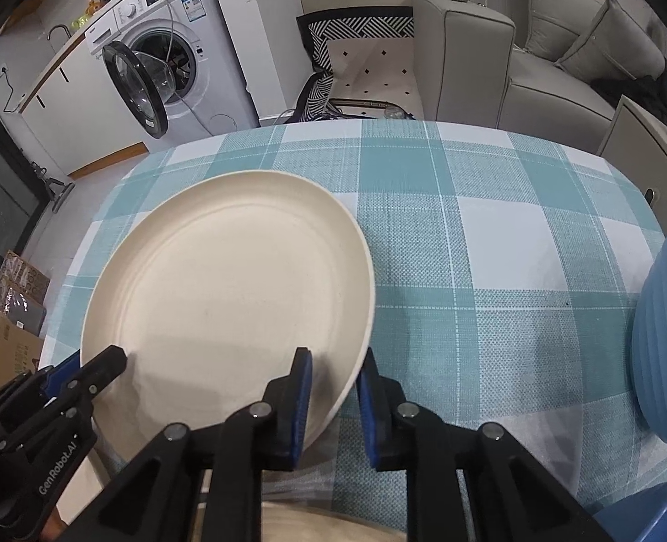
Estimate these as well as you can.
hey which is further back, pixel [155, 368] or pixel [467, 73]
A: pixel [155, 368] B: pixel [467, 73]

B

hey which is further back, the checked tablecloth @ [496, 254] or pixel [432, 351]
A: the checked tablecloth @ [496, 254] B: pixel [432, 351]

A

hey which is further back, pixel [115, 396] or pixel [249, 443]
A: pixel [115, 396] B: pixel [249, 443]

A

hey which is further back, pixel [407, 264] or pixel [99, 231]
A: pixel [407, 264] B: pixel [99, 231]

B

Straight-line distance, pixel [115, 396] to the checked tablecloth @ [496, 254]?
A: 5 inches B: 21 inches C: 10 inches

C

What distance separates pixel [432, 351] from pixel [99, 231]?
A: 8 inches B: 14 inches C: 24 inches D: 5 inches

B

